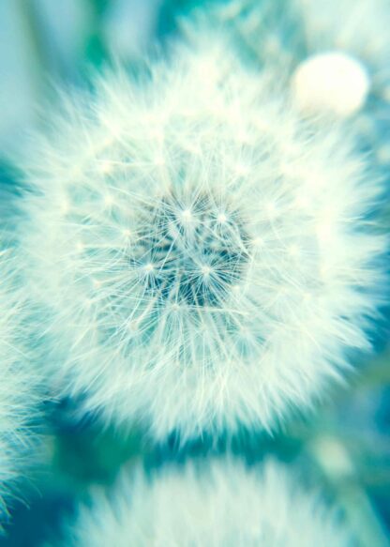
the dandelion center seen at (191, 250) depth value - 93 mm
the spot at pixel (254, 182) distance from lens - 95 mm
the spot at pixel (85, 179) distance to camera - 98 mm
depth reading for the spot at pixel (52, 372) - 108 mm
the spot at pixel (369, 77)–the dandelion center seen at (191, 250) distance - 39 mm
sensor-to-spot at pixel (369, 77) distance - 111 mm
